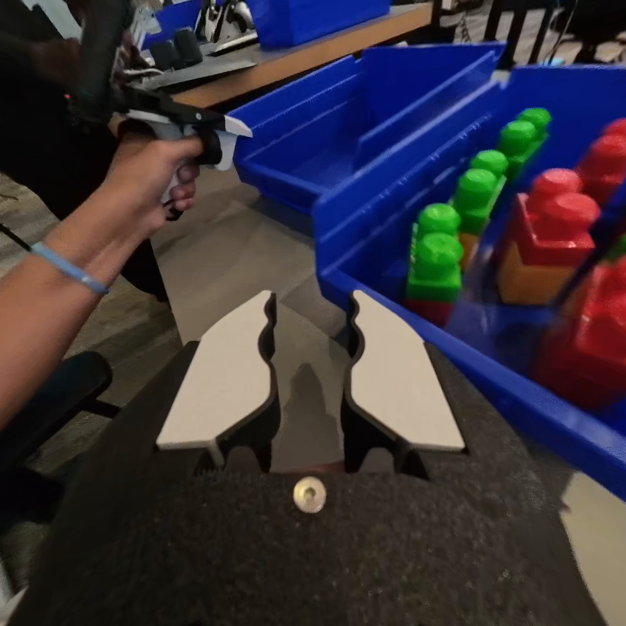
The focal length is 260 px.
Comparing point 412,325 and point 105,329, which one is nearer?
point 412,325

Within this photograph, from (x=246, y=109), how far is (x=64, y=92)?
0.56 metres

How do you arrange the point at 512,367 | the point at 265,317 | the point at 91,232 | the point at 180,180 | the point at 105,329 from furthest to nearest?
1. the point at 105,329
2. the point at 180,180
3. the point at 91,232
4. the point at 512,367
5. the point at 265,317

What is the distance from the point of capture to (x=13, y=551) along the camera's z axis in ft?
2.66

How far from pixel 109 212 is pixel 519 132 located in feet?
1.28

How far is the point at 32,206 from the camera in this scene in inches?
101.98

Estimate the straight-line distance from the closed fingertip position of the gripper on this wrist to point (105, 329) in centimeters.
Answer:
162.1

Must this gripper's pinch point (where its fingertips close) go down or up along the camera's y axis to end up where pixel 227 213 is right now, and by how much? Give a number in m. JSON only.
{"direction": "up", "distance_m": 0.136}

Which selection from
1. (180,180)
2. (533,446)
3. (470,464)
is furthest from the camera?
(180,180)

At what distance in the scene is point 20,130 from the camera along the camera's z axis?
22.94 inches

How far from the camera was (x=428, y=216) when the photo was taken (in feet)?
0.59

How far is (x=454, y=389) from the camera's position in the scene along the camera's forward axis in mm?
75

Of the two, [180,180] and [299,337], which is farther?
[180,180]

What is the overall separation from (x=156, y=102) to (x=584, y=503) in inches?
17.52

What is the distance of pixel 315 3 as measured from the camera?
20.97 inches

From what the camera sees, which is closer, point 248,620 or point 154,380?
point 248,620

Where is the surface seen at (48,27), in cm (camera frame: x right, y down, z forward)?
(-64.9, -70.0, 64.5)

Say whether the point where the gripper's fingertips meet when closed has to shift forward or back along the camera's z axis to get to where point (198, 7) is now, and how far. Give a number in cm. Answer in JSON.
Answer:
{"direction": "forward", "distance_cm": 85.6}

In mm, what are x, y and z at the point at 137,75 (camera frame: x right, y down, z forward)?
(-408, -554, 612)

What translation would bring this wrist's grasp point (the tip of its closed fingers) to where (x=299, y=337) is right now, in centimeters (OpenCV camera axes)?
(-1.1, 3.2, 9.0)

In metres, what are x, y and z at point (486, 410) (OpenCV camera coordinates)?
(0.046, 0.026, 0.069)

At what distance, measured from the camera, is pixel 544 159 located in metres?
0.27

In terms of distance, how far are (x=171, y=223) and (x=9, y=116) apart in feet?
1.80

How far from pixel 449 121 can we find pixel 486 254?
0.12 m

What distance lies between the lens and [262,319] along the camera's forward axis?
103mm

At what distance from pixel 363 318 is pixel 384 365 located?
2.6cm

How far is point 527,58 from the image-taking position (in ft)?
8.59
